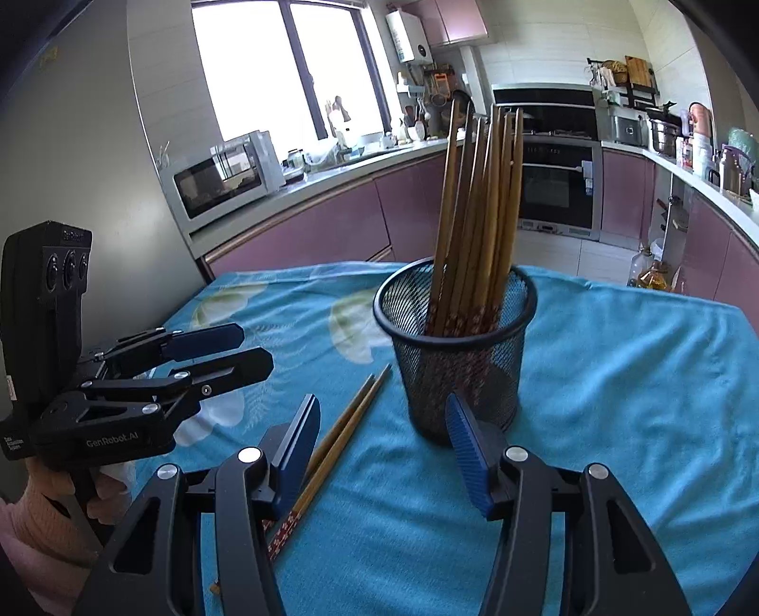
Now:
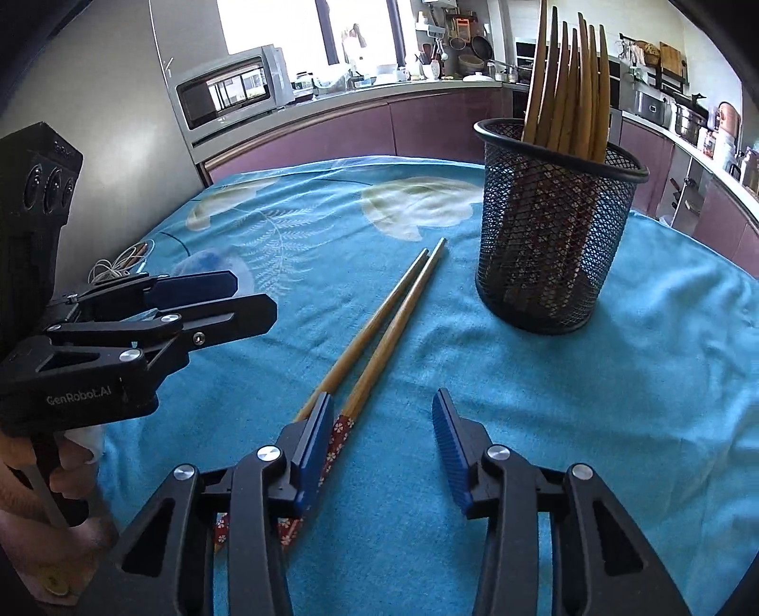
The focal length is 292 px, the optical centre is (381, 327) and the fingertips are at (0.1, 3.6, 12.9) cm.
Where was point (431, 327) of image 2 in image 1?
[366, 447]
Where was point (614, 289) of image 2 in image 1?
[541, 390]
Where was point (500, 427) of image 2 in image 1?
[407, 525]
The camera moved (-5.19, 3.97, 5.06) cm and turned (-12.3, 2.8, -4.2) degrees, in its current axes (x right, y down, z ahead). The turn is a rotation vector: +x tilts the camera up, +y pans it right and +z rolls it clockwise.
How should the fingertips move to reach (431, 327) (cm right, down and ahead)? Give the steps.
Match in image 1: (366, 447)
Lens distortion: small
Corrected for the turn = (366, 447) rotated by (12.3, -2.8, 4.2) degrees = (347, 377)
Parallax in x = 347 − 431 = -84 px
Pixels from centre = 347 − 381 = -34 px
Depth = (focal length × move right − pixels from centre × move ahead) / parallax = (292 × (-5.19) − (-34) × 5.06) / (-84) = (-1515.48 − (-172.04)) / (-84) = -1343.44 / (-84) = 16.0 cm
Right of the camera = (x − centre x) × depth / focal length = (431 − 381) × 16.0 / 292 = 2.7 cm
Down from the camera = (y − centre y) × depth / focal length = (327 − 327) × 16.0 / 292 = 0.0 cm
Offset = (right, down, depth) − fingertips = (2.7, 0.0, 16.0) − (0.1, 3.6, 12.9) = (2.6, -3.6, 3.1) cm
Between the fingers? no
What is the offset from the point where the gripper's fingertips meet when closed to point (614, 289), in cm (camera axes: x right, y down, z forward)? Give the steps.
Match in image 1: (541, 390)
Lens distortion: too large to triangulate
Estimated depth ≈ 15.3 cm
Right of the camera ≈ 16.2 cm
Down from the camera ≈ -2.7 cm
Offset = (right, down, depth) − fingertips = (16.2, -2.7, 15.3) − (0.1, 3.6, 12.9) = (16.1, -6.3, 2.4) cm
Between the fingers? no
